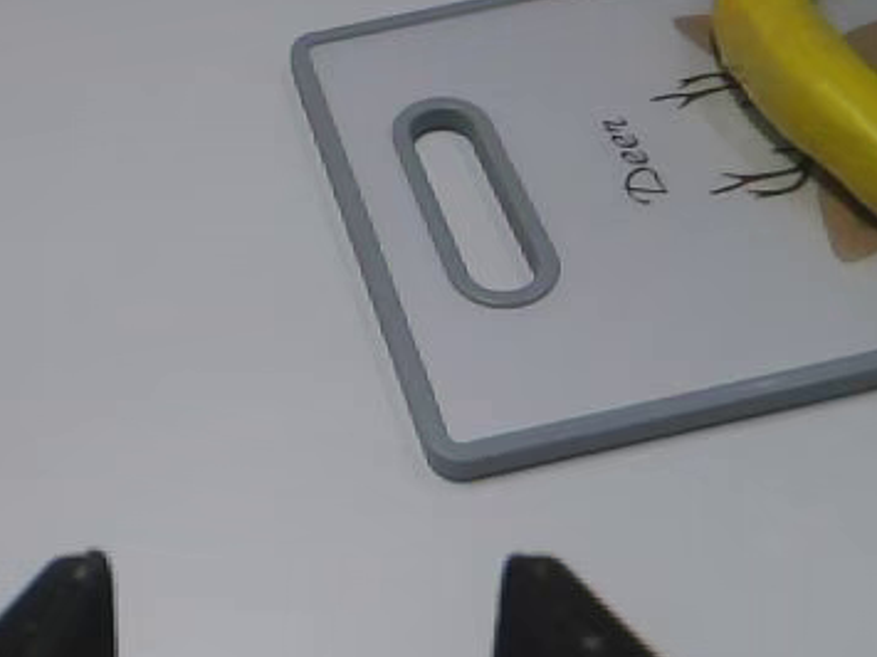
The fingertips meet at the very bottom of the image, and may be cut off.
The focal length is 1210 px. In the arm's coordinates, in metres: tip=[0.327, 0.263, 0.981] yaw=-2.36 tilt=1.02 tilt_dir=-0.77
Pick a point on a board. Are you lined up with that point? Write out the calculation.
Board: at (571, 364)
Going straight down, the gripper lands: below the image
Offset right in the image ≈ 0.086 m
Offset up in the image ≈ 0.190 m
Image right, in the arm's axes = (cos(yaw), sin(yaw)) = (cos(-2.36), sin(-2.36)) = (-0.710, -0.704)
Image up, in the arm's axes = (-sin(yaw), cos(yaw)) = (0.704, -0.710)
Move = offset right * image right + offset up * image up = 0.086 * (-0.710, -0.704) + 0.190 * (0.704, -0.710) = (0.073, -0.195) m
Goal = tip + move = (0.327, 0.263) + (0.073, -0.195) = (0.400, 0.068) m
Length of the move = sqrt(0.073^2 + (-0.195)^2) = 0.208 m
Lined up (within 0.02 m)? 0.208 >= 0.02, so no
